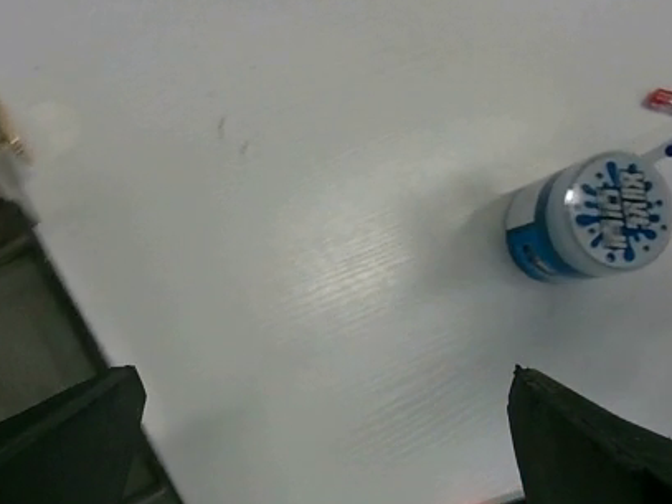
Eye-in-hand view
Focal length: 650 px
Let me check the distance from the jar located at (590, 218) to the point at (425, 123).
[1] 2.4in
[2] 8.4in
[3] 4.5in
3
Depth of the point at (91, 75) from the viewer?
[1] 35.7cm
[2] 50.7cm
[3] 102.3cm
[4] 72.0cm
1
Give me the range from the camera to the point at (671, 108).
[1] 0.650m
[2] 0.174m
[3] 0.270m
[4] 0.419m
4
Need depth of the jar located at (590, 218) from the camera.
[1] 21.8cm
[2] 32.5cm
2
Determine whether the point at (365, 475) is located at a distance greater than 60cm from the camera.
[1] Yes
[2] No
2
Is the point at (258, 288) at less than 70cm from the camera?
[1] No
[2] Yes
2
